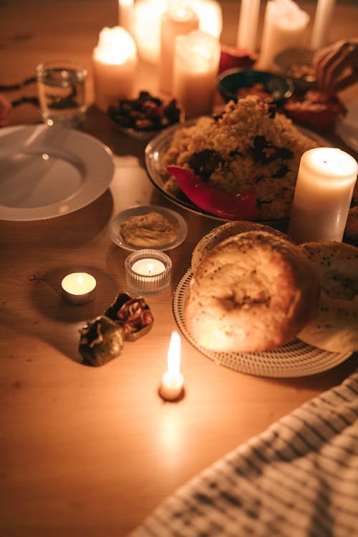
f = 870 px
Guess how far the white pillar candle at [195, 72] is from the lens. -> 145.0 centimetres
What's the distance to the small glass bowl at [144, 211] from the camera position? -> 120.6 centimetres
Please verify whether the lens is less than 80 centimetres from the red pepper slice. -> nope
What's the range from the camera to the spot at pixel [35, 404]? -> 98.6 centimetres
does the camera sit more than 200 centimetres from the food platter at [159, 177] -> nope
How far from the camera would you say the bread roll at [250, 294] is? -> 101.1 centimetres
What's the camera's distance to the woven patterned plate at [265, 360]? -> 100.6 centimetres
